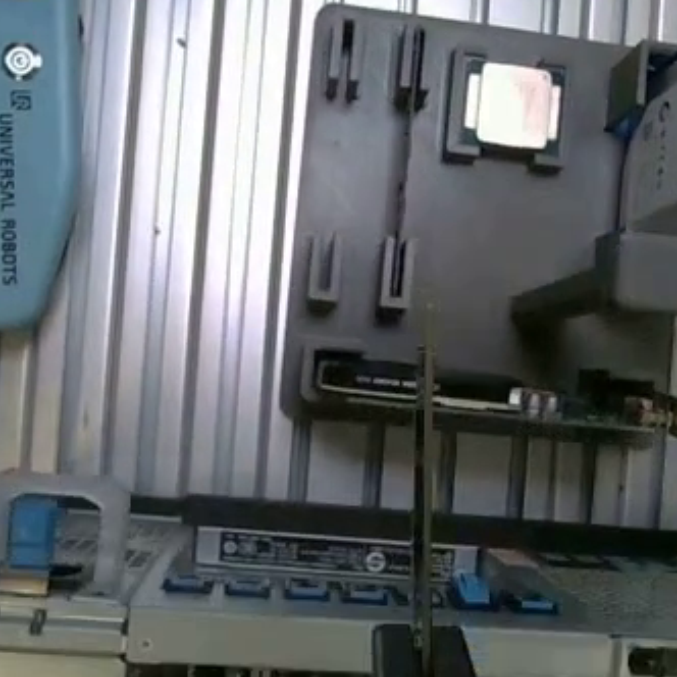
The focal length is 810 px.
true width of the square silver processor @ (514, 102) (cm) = 5.1
